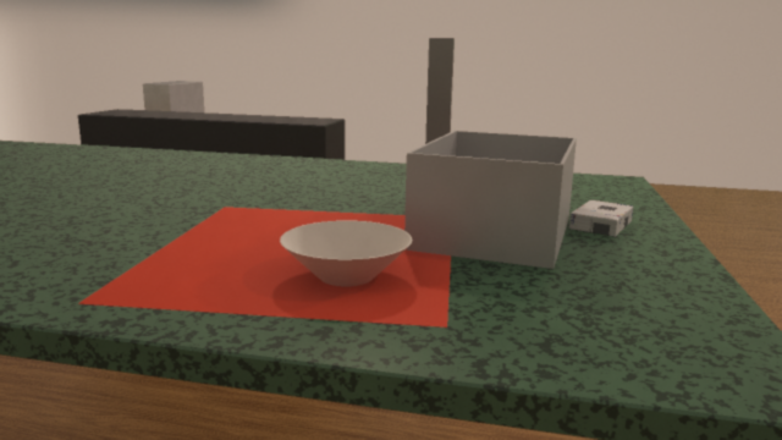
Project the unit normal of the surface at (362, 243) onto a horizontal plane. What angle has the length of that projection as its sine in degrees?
approximately 46°
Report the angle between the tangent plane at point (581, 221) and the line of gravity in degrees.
approximately 1°
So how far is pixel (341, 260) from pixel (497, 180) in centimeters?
approximately 19.9cm
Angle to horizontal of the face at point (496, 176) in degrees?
approximately 90°
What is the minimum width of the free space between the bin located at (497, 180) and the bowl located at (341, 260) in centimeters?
approximately 4.2cm
